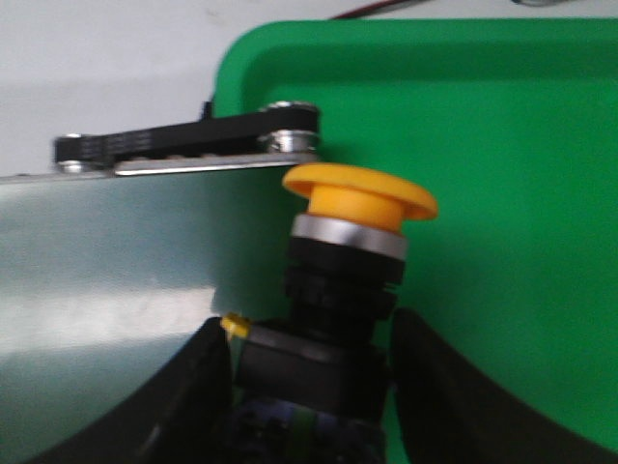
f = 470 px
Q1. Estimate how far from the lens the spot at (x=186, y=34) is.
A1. Around 27.2 cm

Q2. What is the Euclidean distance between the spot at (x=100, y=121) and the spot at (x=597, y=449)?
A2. Around 25.8 cm

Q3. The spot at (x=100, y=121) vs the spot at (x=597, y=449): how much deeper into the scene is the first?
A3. Around 19.2 cm

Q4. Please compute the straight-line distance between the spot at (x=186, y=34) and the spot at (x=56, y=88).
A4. Around 7.7 cm

